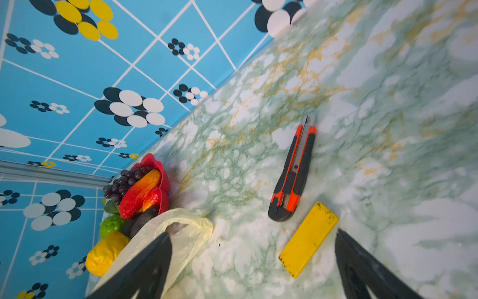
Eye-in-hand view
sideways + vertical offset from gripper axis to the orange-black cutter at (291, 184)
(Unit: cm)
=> Move the gripper 5.8 centimetres to the right and 6.7 centimetres down.
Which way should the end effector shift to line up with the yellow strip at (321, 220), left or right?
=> Going by the photo, right.
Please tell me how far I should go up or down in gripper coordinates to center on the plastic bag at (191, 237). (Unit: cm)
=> The TCP, moving up or down in the tool frame to center on the plastic bag at (191, 237), needs to go 21.6 centimetres down.
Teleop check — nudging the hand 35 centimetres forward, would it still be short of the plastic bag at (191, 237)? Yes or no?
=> No
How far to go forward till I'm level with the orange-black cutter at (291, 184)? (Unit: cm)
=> About 12.8 centimetres along the axis.
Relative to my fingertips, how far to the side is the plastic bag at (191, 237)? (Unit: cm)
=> Should be 11.8 centimetres to the left.
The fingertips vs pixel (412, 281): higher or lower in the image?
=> The fingertips are higher in the image.
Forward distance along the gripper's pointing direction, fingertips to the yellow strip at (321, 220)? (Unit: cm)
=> Around 8.3 centimetres to go.
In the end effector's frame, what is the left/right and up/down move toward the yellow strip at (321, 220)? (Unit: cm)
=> To line the gripper up with the yellow strip at (321, 220) in its own frame, it should move 8.7 centimetres to the right and 8.4 centimetres down.
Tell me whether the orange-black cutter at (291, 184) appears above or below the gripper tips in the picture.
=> In the picture, the orange-black cutter at (291, 184) is above the gripper tips.
